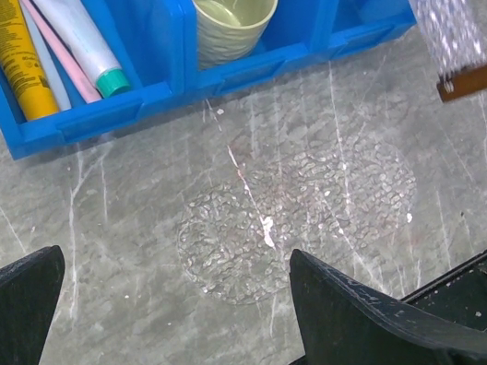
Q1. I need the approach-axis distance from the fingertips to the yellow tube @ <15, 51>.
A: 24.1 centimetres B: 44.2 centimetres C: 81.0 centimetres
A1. A

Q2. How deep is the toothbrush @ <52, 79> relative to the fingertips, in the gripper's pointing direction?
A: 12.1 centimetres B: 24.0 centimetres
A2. B

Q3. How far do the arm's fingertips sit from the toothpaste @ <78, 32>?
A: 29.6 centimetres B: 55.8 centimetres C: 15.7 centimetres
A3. A

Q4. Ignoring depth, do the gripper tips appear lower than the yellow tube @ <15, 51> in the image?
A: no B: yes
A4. B

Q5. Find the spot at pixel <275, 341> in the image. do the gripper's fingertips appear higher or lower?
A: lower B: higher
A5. B

